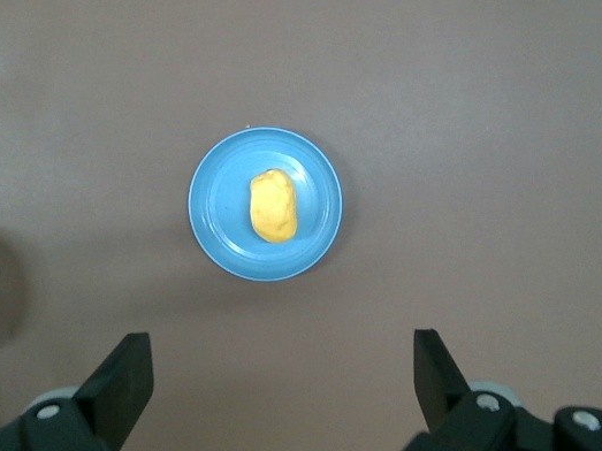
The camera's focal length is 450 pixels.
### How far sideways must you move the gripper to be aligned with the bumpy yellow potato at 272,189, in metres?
Left by 0.035 metres.

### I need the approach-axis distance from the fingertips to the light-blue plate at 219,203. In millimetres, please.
426 millimetres.

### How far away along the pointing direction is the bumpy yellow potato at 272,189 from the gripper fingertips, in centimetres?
38.6 centimetres.

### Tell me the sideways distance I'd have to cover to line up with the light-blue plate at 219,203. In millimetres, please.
Left by 108 millimetres.

